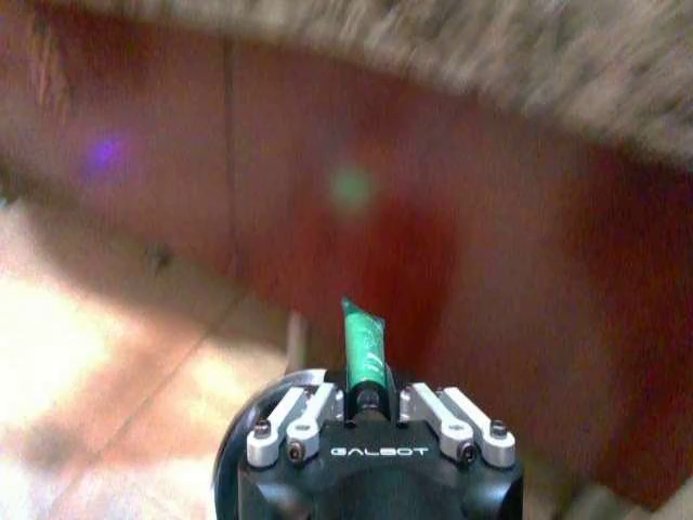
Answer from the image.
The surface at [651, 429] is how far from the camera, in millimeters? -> ~484mm
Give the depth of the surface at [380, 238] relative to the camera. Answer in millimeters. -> ~543mm
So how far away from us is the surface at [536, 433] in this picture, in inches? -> ~21.9in
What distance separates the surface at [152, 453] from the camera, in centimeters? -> ~67.9cm
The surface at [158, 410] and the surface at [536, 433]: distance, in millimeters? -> ~718mm
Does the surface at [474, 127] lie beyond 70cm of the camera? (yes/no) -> No
